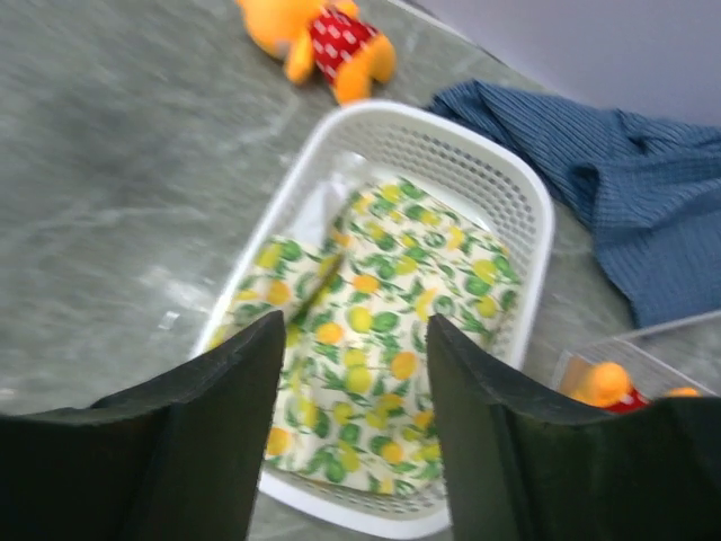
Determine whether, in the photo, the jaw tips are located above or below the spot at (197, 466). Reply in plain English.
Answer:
The jaw tips appear above the spot at (197, 466) in the photo.
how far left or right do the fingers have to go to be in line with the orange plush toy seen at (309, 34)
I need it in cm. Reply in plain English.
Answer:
Maybe 6.4 centimetres left.
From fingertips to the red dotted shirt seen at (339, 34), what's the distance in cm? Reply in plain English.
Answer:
The red dotted shirt seen at (339, 34) is 42.3 centimetres away.
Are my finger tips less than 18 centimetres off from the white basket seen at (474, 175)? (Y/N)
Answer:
N
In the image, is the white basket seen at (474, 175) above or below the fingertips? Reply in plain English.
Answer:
The white basket seen at (474, 175) appears above the fingertips in the image.
